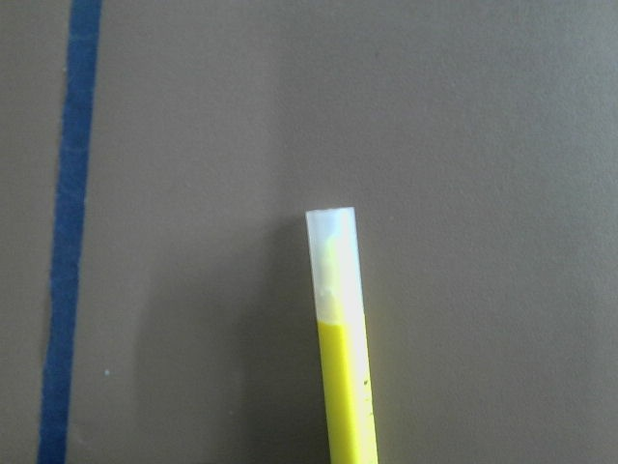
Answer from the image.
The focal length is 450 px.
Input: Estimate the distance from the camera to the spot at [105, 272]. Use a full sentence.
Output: The distance between the lens and the spot at [105, 272] is 15.2 cm.
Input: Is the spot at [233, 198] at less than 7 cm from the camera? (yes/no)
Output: No.
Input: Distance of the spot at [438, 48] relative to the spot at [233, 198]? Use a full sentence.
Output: The Euclidean distance from the spot at [233, 198] to the spot at [438, 48] measures 8.5 cm.
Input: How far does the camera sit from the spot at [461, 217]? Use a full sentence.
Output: As far as I can tell, the spot at [461, 217] is 15.2 cm from the camera.
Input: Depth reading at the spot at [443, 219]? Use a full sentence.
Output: The estimated depth of the spot at [443, 219] from the camera is 15.2 cm.
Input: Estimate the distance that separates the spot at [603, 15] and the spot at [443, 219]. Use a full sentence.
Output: The 3D distance between the spot at [603, 15] and the spot at [443, 219] comes to 8.6 cm.
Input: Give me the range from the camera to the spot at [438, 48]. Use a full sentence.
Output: Looking through the camera, the spot at [438, 48] is about 14.8 cm away.
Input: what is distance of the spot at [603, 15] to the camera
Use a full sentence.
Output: The camera depth at the spot at [603, 15] is 14.7 cm.
